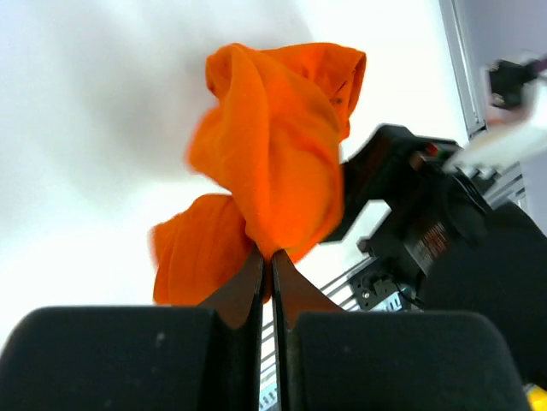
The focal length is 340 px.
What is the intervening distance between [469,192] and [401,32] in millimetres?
376

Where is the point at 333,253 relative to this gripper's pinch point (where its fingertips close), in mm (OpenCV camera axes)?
(95, 53, 368)

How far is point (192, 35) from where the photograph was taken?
0.385m

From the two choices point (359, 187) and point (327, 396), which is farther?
point (359, 187)

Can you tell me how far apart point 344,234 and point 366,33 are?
346 mm

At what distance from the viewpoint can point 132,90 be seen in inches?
14.72

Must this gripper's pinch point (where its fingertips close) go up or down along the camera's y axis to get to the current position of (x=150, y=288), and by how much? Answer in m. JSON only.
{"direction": "down", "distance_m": 0.085}

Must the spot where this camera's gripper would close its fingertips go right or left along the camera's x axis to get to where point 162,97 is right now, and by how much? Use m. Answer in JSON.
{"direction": "left", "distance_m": 0.126}

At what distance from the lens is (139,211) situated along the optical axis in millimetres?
402

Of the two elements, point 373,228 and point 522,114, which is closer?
point 522,114

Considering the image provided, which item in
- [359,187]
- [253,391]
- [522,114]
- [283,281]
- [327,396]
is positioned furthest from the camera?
[359,187]

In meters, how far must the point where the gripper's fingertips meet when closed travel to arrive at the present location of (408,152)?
0.113

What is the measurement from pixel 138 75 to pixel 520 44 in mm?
571

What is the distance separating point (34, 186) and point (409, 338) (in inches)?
16.73

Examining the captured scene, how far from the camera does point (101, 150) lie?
37.4cm

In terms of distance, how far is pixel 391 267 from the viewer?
55.0cm

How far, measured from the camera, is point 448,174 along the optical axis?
0.203 m

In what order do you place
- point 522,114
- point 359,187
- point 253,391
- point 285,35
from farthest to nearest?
point 285,35, point 359,187, point 522,114, point 253,391

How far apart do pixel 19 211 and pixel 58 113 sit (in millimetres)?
114

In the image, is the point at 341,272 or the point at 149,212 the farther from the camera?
the point at 341,272

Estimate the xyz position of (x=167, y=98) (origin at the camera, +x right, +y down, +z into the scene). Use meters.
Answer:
(-0.124, -0.126, 0.389)

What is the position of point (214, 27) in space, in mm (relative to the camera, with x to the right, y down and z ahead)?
(-71, -211, 391)

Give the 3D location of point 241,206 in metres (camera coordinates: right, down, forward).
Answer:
(-0.014, 0.000, 0.144)

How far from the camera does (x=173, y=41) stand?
37.9 centimetres

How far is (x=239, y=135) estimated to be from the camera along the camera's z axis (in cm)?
15.8

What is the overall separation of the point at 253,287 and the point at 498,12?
2.144 ft

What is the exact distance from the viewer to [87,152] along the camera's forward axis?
0.369 meters
